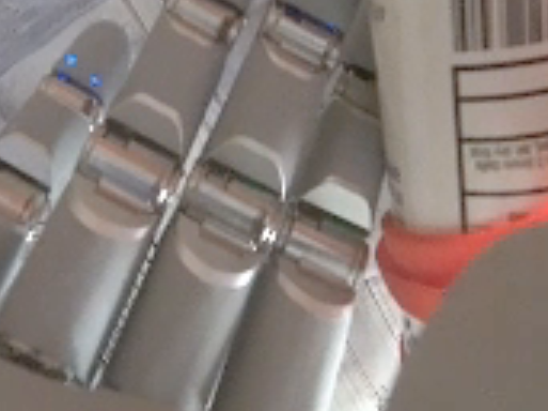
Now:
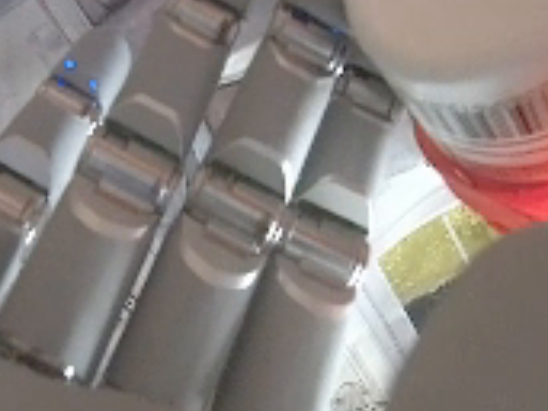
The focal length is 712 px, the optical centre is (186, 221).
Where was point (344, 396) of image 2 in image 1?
out of view
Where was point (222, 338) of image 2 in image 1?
moved
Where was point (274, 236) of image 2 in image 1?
moved
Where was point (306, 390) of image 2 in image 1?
on the gripper
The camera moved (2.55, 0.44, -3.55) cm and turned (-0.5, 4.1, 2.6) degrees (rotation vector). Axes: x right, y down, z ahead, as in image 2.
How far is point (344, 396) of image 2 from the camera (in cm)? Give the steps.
Match in image 1: out of view, so can't triangulate
Estimated depth ~ 78.0 cm
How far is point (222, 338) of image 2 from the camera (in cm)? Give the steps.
Match in image 1: it moved, so can't triangulate
Estimated depth ~ 10.8 cm
